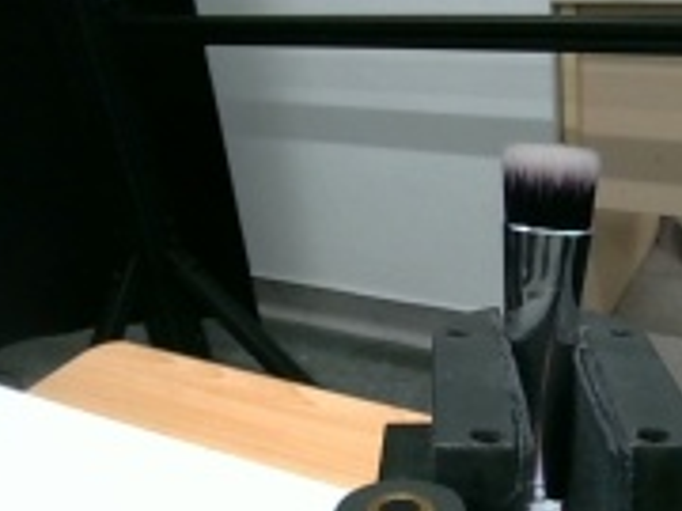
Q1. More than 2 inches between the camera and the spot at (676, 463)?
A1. yes

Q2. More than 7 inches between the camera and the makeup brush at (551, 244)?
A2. no

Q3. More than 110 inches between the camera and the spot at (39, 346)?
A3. no

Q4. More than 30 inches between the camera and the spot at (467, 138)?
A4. yes

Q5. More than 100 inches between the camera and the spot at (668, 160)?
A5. no

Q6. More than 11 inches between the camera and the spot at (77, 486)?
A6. yes

